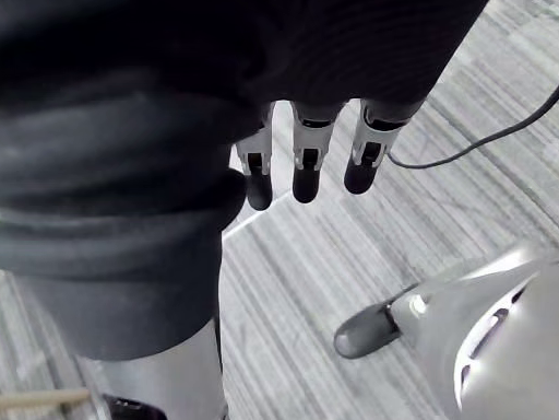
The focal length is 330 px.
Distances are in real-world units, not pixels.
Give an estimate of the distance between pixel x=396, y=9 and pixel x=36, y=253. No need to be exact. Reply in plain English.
~8 cm
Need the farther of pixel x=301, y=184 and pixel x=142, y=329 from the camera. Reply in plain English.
It would be pixel x=301, y=184.
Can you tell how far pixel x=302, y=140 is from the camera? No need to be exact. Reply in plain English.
Roughly 16 cm from the viewpoint.
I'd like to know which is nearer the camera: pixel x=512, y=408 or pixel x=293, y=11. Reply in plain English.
The nearer one is pixel x=293, y=11.
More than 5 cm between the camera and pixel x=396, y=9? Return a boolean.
true
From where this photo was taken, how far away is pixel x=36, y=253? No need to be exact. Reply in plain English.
Maybe 5 cm.
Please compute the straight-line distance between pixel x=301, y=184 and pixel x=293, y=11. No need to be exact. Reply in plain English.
About 13 cm apart.
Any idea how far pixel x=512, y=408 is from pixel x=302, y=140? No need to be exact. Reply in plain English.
Close to 15 cm.
